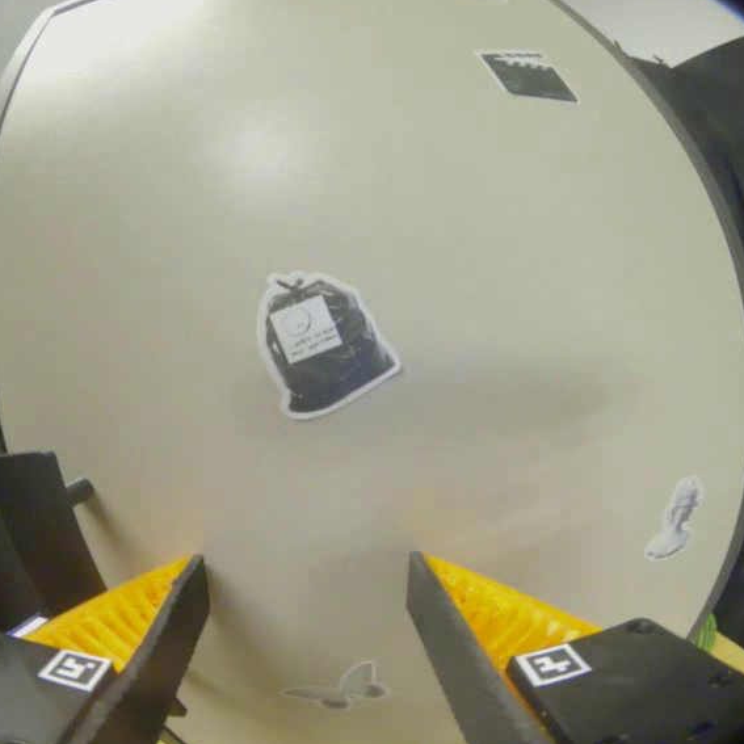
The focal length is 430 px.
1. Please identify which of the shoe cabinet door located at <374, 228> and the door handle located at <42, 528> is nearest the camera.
The door handle is nearer the lens.
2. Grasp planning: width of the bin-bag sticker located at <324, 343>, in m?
0.036 metres
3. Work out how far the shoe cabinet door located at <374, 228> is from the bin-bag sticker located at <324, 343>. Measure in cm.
About 4.5 centimetres apart.
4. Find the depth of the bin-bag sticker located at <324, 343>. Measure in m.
Maybe 0.129 metres.
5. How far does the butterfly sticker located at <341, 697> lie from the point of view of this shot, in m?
Close to 0.138 metres.
